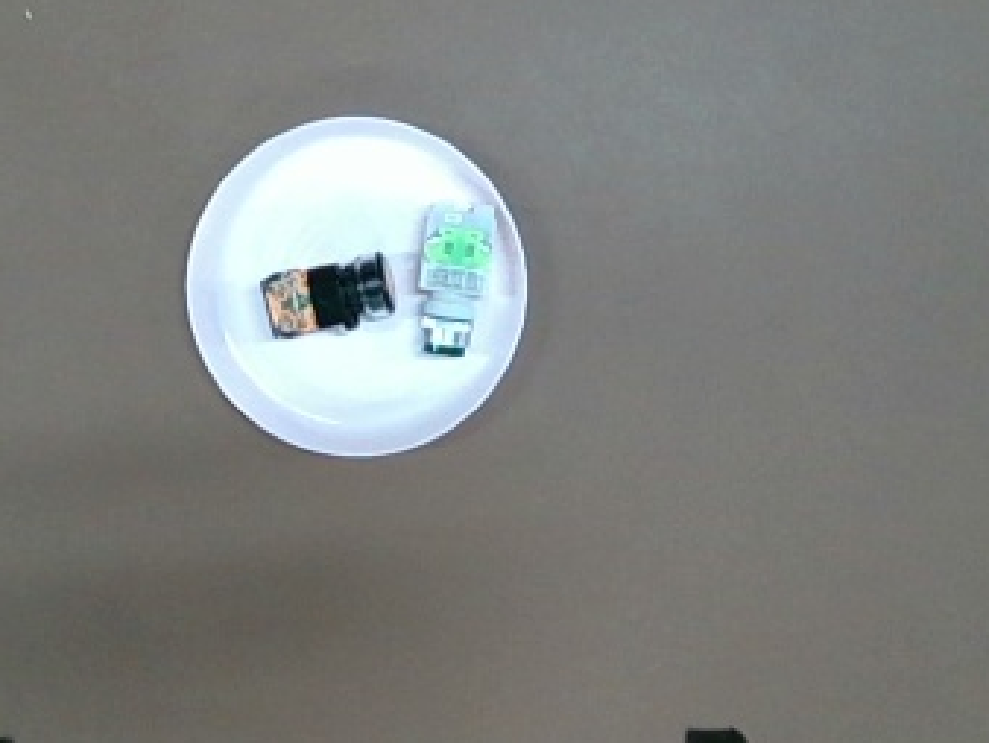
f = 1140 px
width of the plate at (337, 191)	183 mm
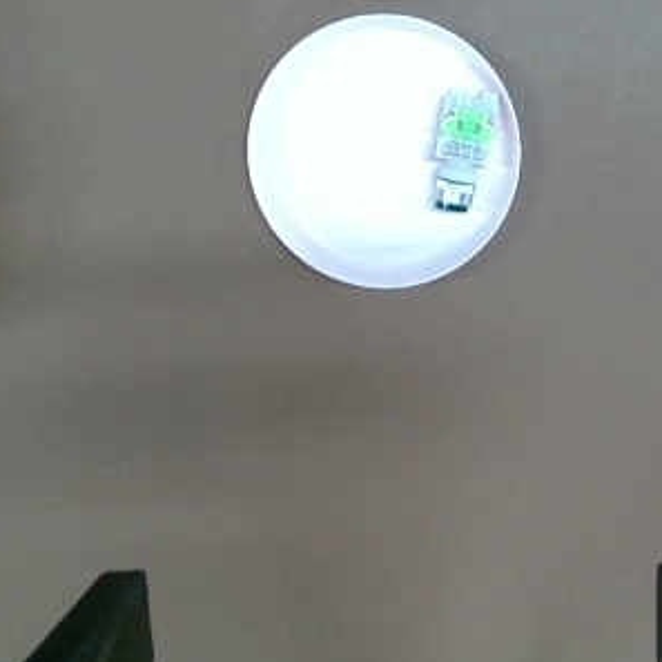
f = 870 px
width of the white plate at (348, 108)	182 mm
